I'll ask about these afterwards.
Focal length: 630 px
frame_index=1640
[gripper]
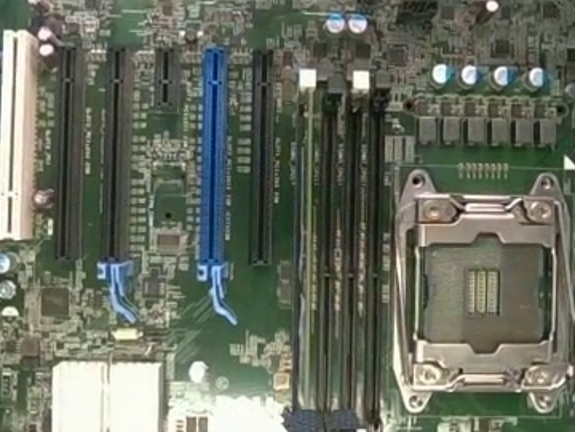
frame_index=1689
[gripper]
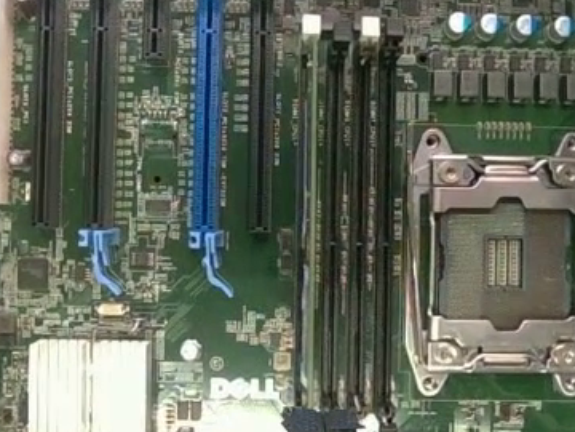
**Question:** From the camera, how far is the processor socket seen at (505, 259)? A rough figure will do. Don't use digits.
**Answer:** Twenty-five centimetres

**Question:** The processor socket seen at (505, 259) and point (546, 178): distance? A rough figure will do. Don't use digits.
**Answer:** Four centimetres

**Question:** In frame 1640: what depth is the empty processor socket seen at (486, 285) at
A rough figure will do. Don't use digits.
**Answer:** Twenty-seven centimetres

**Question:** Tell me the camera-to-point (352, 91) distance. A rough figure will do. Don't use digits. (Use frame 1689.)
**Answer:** Twenty-five centimetres

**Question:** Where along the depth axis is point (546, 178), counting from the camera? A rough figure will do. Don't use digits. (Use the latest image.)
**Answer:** Twenty-five centimetres

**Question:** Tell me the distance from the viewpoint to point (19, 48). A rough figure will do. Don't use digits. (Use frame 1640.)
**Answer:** Twenty-six centimetres

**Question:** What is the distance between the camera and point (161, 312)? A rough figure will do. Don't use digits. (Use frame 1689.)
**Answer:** Twenty-five centimetres

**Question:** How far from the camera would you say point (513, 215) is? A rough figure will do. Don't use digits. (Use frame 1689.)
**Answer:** Twenty-five centimetres

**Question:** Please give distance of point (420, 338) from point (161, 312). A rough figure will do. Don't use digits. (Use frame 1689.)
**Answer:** Ten centimetres

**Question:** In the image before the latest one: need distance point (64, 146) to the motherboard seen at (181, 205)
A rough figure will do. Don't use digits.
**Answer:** Five centimetres

